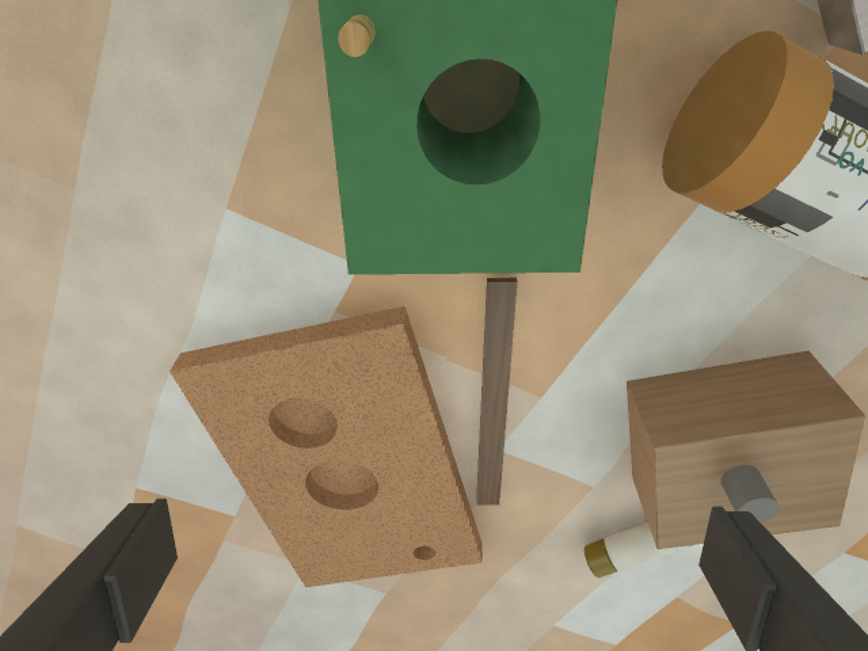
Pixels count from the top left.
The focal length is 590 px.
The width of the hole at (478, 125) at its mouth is 3 centimeters.
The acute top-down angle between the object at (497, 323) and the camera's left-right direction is 90°.
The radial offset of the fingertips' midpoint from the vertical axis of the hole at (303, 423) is 11 centimeters.
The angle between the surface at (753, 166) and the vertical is 76°.
